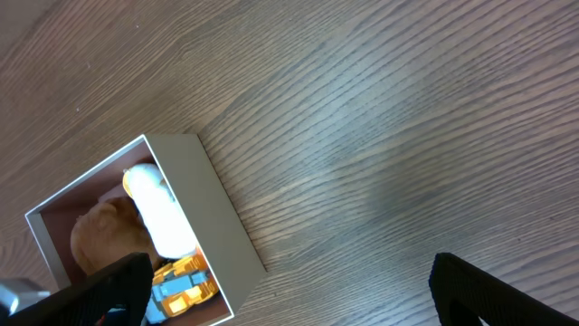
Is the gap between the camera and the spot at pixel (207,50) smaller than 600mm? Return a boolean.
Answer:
True
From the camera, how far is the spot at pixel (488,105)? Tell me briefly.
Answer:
It's 278mm away.
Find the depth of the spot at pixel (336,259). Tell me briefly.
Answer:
That's 331mm.
